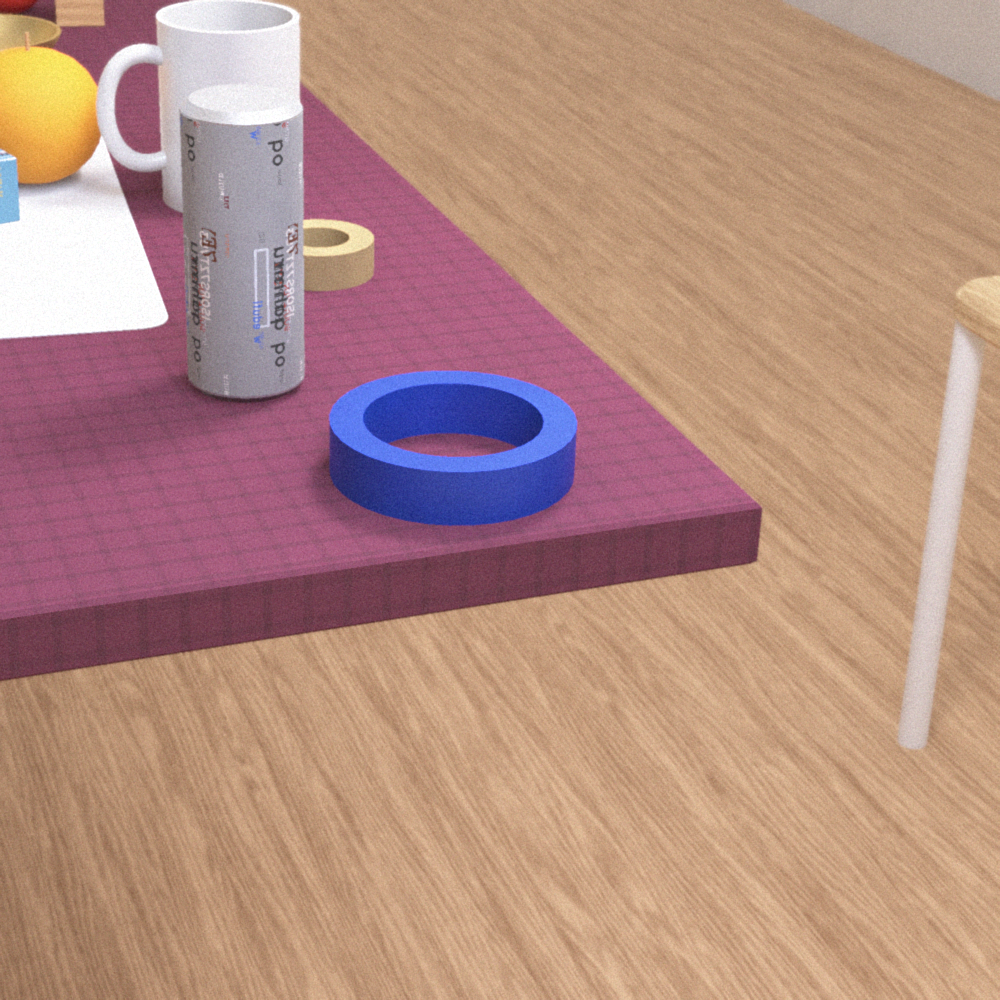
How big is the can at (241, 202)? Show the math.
Actual span ≈ 14.0 cm
Opposite edges: (240, 84), (243, 402)
Apparent span = sqrt((243 - 240)^2 + (402 - 84)^2) = 318 px
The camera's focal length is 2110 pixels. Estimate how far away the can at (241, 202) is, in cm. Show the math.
Distance from the camera = focal length * actual span / apparent span = 2110 * 14.0 / 318 = 92.9 cm
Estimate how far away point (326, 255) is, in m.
1.075
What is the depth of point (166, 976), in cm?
167.1
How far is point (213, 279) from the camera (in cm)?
92.4
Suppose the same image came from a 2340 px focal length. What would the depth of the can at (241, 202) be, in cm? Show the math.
Distance from the camera = focal length * actual span / apparent span = 2340 * 14.0 / 318 = 103.0 cm
